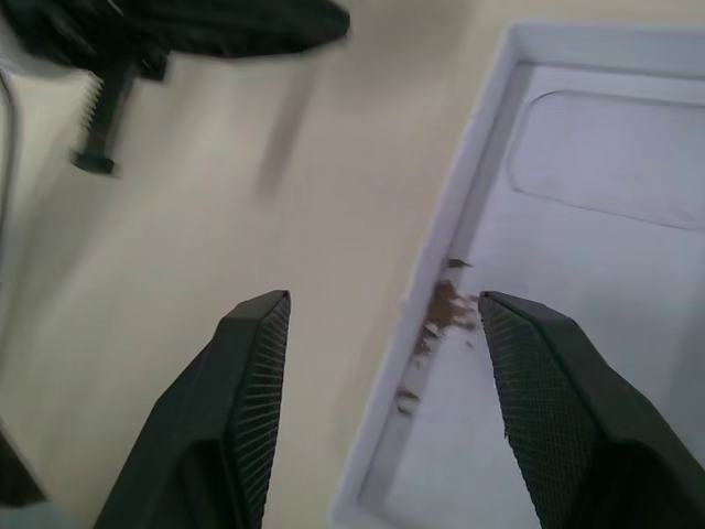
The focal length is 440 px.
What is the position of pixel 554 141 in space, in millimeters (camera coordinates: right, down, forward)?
(76, -45, 157)

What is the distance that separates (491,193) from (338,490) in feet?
0.394

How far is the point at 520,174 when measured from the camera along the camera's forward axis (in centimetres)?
16.0

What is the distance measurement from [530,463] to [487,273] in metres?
0.091

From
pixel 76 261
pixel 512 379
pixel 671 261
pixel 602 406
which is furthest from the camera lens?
pixel 76 261

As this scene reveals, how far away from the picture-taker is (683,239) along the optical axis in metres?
0.134

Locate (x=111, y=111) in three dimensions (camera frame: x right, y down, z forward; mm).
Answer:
(-92, -60, 169)

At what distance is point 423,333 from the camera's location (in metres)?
0.162

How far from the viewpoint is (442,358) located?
0.157 m

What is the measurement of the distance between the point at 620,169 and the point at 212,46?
147 millimetres

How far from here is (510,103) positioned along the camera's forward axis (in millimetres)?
165

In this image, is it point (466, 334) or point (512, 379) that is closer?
point (512, 379)

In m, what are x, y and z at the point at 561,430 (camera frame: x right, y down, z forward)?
(0.033, 0.025, 0.066)

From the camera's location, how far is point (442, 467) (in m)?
0.147

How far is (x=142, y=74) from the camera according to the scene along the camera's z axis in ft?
0.553

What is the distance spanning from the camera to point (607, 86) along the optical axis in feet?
0.503

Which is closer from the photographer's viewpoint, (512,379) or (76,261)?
(512,379)

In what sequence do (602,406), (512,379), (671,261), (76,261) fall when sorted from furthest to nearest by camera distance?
(76,261), (671,261), (512,379), (602,406)

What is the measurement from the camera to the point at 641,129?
14.6cm

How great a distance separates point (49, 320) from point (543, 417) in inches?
12.05

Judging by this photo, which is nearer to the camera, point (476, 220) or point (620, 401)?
point (620, 401)

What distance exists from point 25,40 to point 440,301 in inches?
7.24

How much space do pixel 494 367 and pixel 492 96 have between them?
4.39 inches
